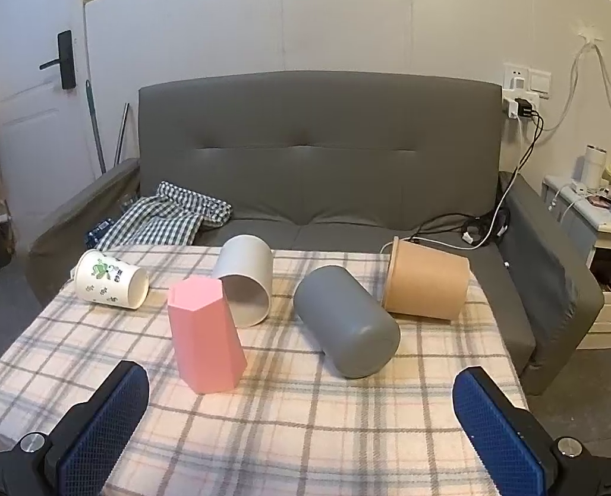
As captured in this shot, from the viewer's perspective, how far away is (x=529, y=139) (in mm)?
1007

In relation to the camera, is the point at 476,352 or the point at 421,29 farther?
the point at 421,29

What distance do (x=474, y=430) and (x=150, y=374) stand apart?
0.33 m

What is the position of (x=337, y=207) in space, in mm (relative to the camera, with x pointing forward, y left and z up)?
(1081, -94, 120)

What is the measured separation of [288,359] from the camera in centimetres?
35.7

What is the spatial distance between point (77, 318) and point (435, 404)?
1.419ft

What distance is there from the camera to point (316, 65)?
104.2 cm

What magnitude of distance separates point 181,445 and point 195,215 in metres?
0.83

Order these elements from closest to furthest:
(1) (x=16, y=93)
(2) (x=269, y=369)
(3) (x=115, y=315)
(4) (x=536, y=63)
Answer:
(2) (x=269, y=369)
(3) (x=115, y=315)
(4) (x=536, y=63)
(1) (x=16, y=93)

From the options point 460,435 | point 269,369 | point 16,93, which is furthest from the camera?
point 16,93

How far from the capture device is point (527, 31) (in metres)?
0.84

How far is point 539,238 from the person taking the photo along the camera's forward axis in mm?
720

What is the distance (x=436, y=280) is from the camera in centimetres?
36.4

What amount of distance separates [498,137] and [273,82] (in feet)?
2.22

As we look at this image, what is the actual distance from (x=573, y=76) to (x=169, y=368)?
52.85 inches

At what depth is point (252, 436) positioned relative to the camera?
0.899ft

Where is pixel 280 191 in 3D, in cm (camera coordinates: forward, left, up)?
(109.9, 7.4, 17.1)

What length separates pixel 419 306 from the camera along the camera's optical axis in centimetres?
37.5

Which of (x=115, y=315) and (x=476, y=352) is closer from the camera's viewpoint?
(x=476, y=352)

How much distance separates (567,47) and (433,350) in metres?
1.15

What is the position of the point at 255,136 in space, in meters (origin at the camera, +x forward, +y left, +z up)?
(1.062, 0.148, 0.337)

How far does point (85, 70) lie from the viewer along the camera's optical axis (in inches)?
45.39

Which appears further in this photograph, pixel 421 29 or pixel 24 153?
pixel 24 153
